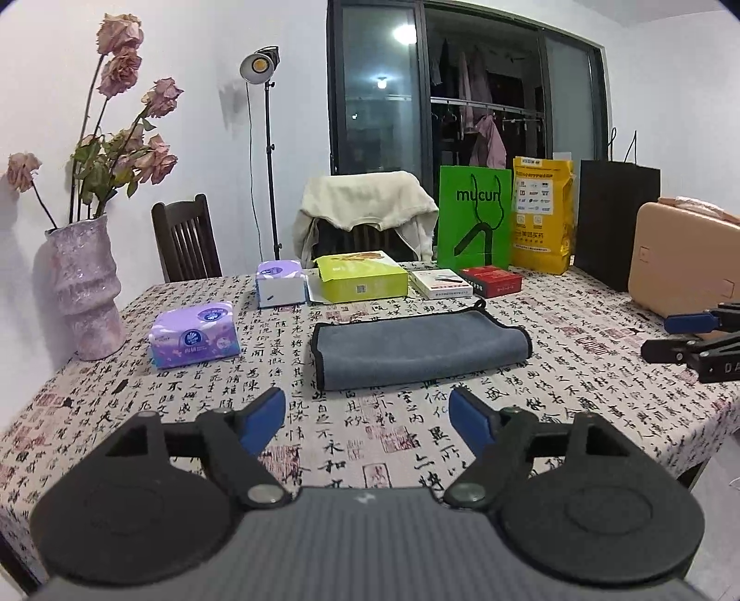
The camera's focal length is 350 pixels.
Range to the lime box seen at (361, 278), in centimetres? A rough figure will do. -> 67
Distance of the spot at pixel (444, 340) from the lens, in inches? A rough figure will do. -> 19
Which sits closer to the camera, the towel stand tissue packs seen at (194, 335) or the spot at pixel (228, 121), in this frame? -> towel stand tissue packs seen at (194, 335)
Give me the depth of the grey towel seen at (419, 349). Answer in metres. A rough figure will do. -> 0.45
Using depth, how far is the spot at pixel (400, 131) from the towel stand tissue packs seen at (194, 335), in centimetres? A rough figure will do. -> 213
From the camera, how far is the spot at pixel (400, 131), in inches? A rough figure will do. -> 83
